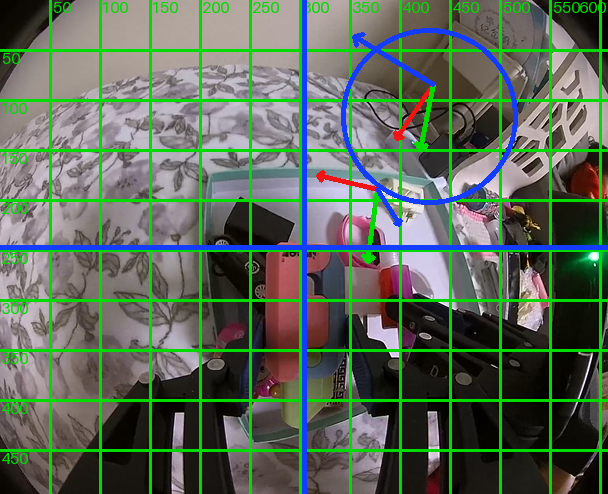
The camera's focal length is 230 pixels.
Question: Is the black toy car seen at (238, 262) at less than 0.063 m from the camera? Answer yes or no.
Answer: no

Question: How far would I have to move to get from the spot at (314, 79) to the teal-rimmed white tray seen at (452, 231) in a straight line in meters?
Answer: 0.365

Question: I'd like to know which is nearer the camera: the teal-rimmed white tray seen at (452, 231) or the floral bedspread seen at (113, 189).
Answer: floral bedspread

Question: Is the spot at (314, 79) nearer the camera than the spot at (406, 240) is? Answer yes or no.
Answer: no

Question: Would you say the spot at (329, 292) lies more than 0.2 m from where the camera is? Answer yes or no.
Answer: no

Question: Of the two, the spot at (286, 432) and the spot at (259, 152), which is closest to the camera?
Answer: spot at (286, 432)

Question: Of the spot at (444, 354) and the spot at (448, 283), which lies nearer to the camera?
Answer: spot at (444, 354)

